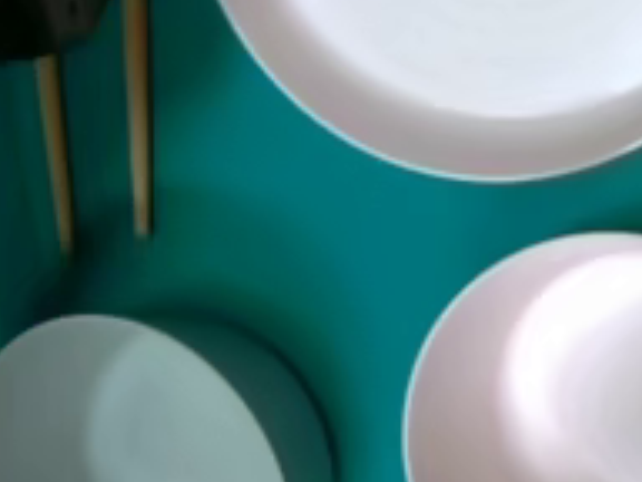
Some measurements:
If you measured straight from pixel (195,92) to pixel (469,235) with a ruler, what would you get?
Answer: 4 inches.
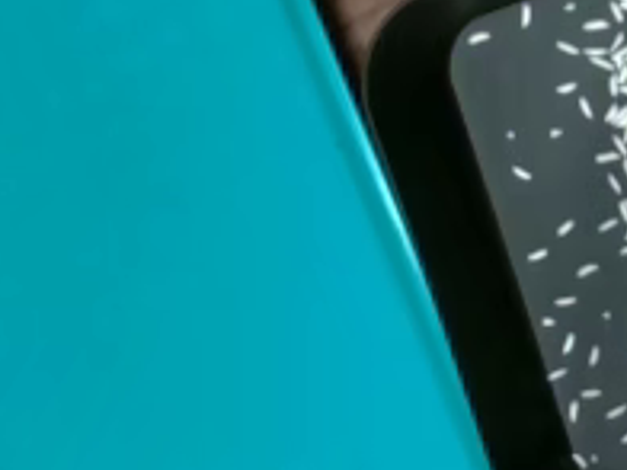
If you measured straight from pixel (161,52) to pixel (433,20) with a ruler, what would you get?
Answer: 4 inches.
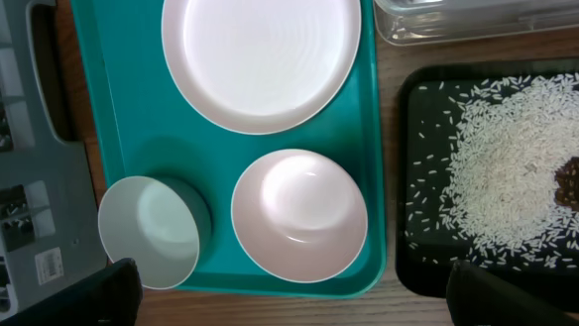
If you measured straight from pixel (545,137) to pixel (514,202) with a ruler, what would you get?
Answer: 2 inches.
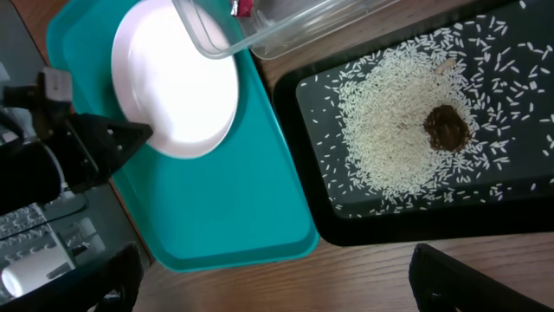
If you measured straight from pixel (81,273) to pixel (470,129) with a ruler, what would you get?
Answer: 11 inches.
